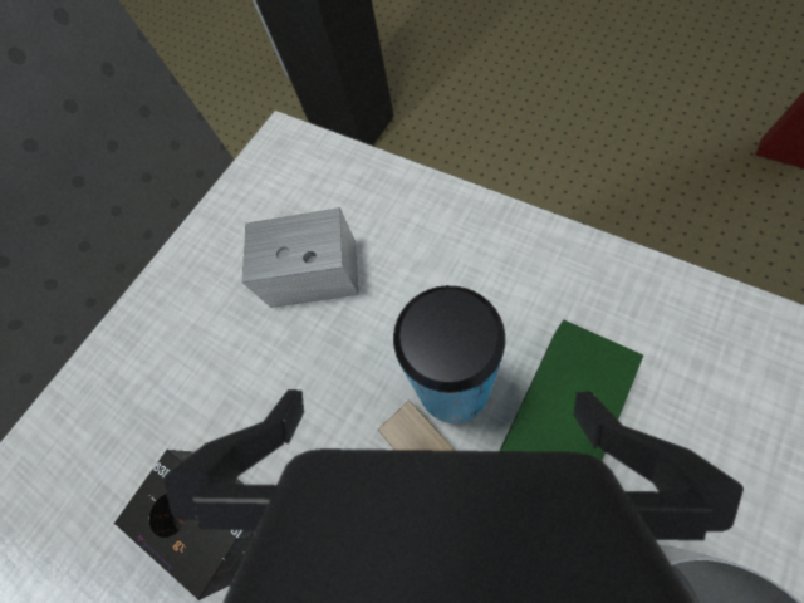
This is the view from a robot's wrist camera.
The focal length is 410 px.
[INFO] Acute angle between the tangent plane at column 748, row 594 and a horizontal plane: 87 deg
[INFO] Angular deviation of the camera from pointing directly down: 24 deg
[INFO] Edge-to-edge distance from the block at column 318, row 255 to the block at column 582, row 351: 15.6 centimetres
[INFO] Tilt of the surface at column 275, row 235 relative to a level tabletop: 0 deg
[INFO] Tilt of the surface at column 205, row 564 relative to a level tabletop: 0 deg
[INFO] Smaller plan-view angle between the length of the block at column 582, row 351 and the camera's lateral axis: 60 deg
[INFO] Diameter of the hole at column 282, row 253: 1.1 centimetres
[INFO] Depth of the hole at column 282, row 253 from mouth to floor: 0.3 centimetres
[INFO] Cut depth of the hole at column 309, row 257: 0.8 centimetres
